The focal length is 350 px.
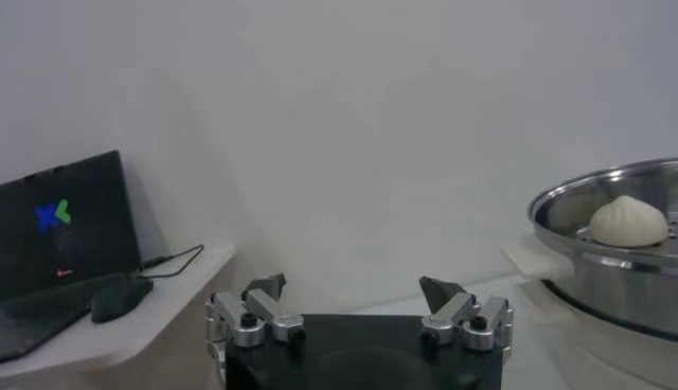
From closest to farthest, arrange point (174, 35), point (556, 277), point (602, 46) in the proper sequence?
point (556, 277)
point (602, 46)
point (174, 35)

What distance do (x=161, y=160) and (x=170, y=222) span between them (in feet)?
0.445

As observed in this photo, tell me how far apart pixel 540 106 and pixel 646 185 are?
22.6 cm

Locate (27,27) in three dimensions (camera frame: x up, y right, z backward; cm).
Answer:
(34.3, -63.6, -70.2)

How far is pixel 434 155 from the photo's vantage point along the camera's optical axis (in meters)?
0.665

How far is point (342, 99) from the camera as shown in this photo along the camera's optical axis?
0.663m

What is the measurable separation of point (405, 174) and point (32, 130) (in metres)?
0.810

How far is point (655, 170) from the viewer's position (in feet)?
1.507

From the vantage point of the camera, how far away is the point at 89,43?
696mm

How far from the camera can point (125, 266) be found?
2.381ft

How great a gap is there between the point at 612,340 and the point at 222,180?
667 millimetres

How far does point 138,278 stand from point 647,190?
80.6 cm

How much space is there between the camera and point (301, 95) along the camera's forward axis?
2.203 ft

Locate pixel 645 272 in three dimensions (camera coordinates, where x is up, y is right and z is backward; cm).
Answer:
(-6.1, 24.5, -27.8)

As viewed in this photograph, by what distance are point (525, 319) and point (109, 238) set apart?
81.2 centimetres

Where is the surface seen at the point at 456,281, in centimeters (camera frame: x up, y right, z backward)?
(-17.3, 23.6, -71.1)

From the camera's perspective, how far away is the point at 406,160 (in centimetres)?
67.4

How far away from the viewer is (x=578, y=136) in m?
0.627

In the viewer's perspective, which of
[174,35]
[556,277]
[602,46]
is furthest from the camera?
[174,35]

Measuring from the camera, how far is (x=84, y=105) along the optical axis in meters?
0.728

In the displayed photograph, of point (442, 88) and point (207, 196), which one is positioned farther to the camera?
point (207, 196)

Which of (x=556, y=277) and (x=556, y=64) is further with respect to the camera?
(x=556, y=64)
